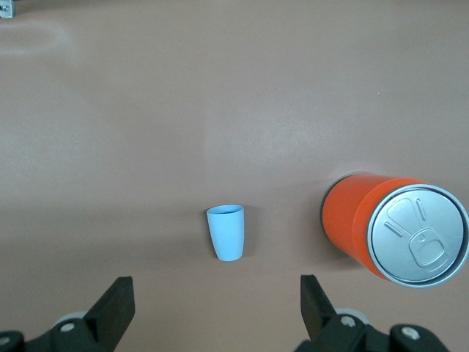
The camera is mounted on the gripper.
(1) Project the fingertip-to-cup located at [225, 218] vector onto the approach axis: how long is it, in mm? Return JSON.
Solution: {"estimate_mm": 404}
